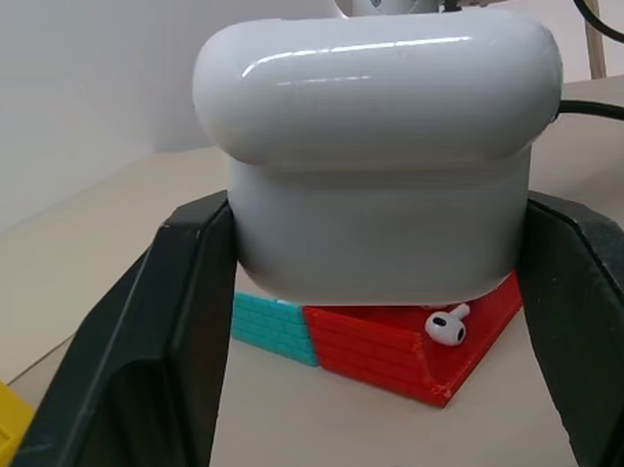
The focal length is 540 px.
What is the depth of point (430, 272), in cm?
9.0
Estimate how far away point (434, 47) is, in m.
0.072
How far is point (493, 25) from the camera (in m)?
0.073
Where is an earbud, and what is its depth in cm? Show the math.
Position in the image: (445, 327)
Opposite edges: (428, 319), (463, 326)
Size in pixels = √((463 - 428)² + (326 - 319)²) = 36 px
Real size ≈ 1.6 cm
Depth = focal length · real size / size in pixels = 540 · 1.6 / 36 = 24.0 cm
